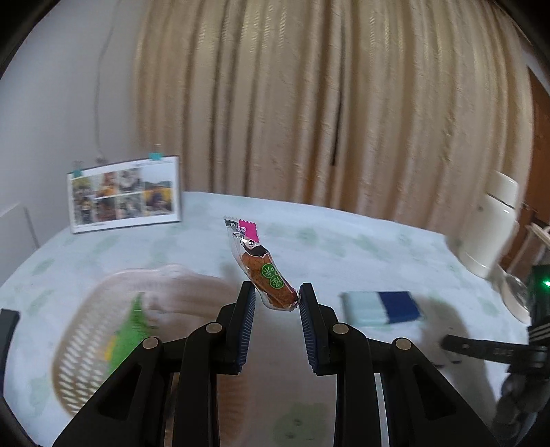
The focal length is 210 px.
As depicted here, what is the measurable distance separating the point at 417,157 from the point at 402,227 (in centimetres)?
54.2

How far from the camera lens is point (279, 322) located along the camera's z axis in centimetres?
23.6

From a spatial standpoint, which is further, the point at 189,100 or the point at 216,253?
the point at 189,100

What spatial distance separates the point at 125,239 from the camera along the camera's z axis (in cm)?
34.5

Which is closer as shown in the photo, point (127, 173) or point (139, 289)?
point (139, 289)

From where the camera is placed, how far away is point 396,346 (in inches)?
2.41

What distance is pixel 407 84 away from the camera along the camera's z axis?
0.602 metres

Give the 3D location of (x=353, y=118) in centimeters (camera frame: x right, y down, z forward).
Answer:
(31.6, -46.6, 73.2)

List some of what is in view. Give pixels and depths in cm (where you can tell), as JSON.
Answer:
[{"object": "clear snack packet", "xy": [260, 266]}, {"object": "white appliance", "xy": [491, 226]}, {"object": "green packet", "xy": [132, 326]}, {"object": "beige slotted basket", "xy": [80, 347]}, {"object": "photo calendar", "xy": [124, 196], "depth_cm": 36.6}]

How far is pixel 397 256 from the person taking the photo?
37.8cm

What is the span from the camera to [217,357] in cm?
6.4

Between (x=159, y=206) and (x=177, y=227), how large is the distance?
0.208 ft

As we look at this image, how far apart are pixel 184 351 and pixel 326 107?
0.856 metres

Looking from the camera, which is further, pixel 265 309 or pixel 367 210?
pixel 367 210

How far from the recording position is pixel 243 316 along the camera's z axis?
0.282 ft

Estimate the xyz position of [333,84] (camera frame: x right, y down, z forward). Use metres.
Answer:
(0.222, -0.570, 0.645)

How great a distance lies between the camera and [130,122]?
0.836 meters

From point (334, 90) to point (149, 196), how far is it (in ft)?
2.408
